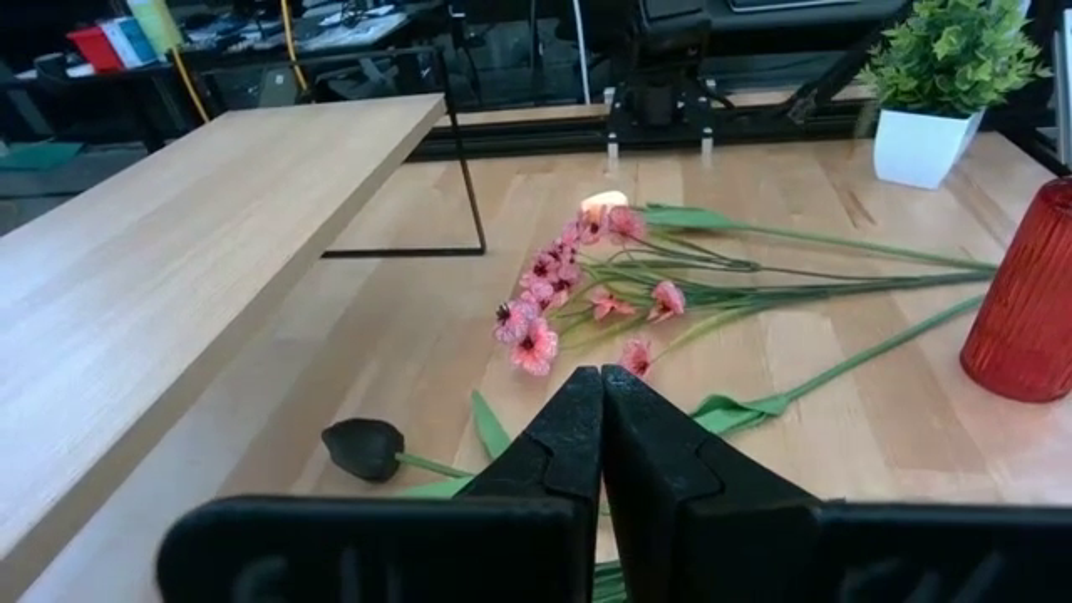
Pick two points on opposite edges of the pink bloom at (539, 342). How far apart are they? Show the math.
Actual span ≈ 3.0 cm
Edge pixels: (526, 369), (547, 327)
Span in pixels = √((547 − 526)² + (369 − 327)²) = 47 px
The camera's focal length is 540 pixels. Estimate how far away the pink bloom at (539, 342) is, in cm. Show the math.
Depth = focal length × actual span / span in pixels = 540 × 3.0 / 47 = 34.5 cm
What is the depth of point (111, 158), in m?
3.194
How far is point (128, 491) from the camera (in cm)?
33.2
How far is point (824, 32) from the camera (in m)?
0.800
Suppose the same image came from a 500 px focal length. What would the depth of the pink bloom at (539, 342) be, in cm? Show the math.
Depth = focal length × actual span / span in pixels = 500 × 3.0 / 47 = 31.9 cm
